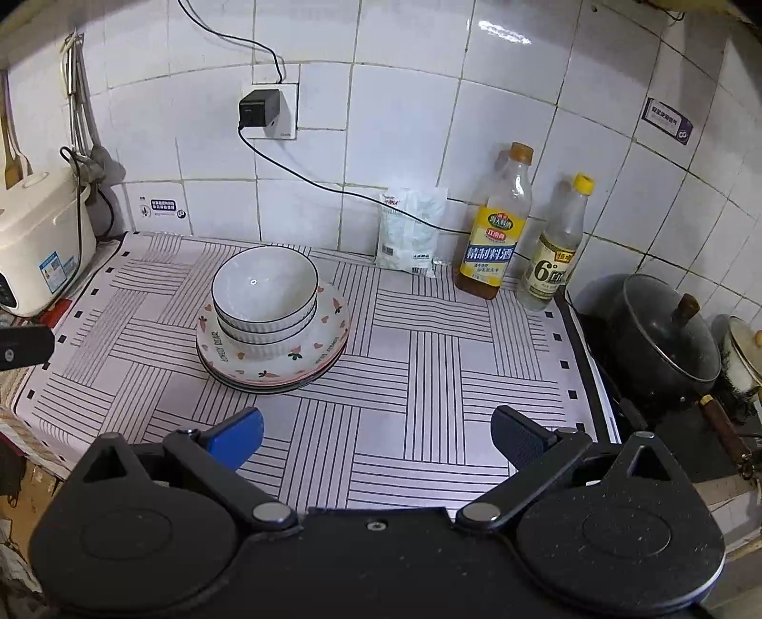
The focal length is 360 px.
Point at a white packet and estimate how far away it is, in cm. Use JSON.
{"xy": [412, 231], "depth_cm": 52.4}
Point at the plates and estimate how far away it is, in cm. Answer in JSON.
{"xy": [326, 330], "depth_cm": 44.9}
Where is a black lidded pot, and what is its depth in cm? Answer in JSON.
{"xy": [662, 334], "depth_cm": 46.8}
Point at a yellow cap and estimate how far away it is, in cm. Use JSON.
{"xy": [584, 185], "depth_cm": 40.9}
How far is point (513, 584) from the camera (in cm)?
3.9
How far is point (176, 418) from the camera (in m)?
0.37
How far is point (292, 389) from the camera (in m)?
0.38
